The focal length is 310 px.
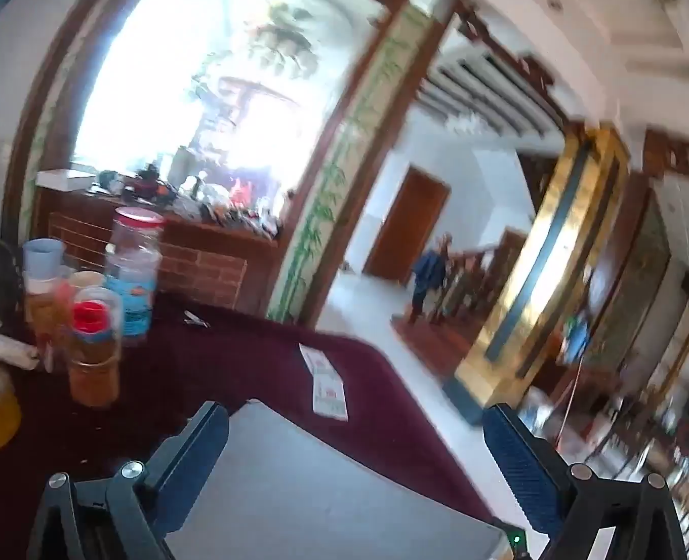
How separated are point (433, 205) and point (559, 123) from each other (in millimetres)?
2099

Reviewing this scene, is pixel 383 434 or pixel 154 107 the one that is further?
pixel 154 107

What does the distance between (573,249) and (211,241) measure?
7.163 feet

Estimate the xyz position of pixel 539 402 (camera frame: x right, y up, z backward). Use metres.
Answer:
(1.559, -0.941, -1.977)

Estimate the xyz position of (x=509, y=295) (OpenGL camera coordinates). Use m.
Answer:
(1.225, -0.092, -2.093)

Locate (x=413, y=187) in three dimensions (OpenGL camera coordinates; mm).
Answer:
(890, 1228, -3905)

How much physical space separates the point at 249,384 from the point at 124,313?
261 millimetres

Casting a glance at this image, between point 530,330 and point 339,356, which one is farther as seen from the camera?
point 530,330

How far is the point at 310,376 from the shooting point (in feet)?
1.901

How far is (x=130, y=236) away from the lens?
17.18 inches

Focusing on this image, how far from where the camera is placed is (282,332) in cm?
70.2

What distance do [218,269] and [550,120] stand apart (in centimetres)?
293.6

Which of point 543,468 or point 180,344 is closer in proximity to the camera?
point 543,468

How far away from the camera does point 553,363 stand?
213.9 cm

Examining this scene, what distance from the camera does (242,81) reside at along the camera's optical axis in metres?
1.223

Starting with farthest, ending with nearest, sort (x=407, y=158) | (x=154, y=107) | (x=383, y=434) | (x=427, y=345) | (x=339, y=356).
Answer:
1. (x=407, y=158)
2. (x=427, y=345)
3. (x=154, y=107)
4. (x=339, y=356)
5. (x=383, y=434)

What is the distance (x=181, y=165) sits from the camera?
117.6 cm

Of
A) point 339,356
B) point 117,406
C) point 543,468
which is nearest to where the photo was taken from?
point 543,468

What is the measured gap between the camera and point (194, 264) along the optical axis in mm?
1064

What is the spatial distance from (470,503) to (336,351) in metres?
0.447

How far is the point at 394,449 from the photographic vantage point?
46.0cm

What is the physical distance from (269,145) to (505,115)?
256.1 cm

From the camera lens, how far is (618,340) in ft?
6.843
